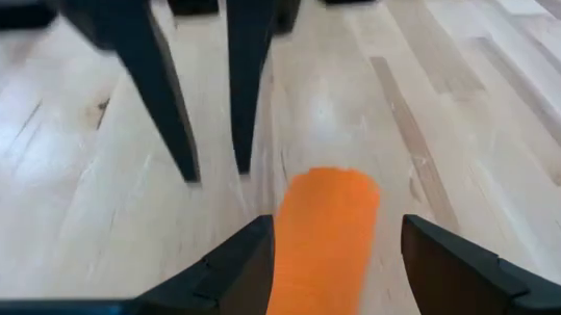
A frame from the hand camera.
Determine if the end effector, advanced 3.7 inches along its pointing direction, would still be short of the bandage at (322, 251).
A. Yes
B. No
B
